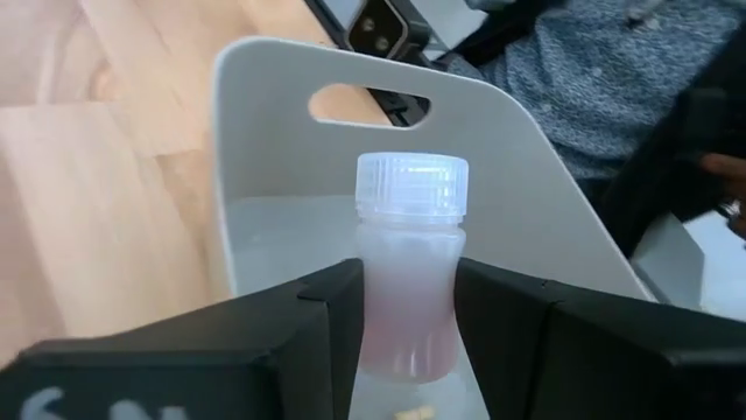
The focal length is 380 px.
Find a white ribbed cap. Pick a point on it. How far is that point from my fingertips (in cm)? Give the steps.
Where the fingertips would meet: pixel (411, 279), depth ≈ 11.0 cm
White ribbed cap: pixel (410, 186), depth ≈ 9.3 cm
Ahead = object depth - fingertip depth = 9.3 - 11.0 = -1.7 cm
Right of the fingertips ≈ -0.2 cm
Down from the fingertips ≈ -2.6 cm
Total distance = √(ahead² + right² + down²) = √((-1.7)² + (-0.2)² + (-2.6)²) = 3.1 cm
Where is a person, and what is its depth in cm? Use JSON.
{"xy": [631, 81], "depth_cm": 50.7}
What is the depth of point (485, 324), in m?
0.081
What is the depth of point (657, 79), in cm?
49.1
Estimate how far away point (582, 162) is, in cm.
59.4
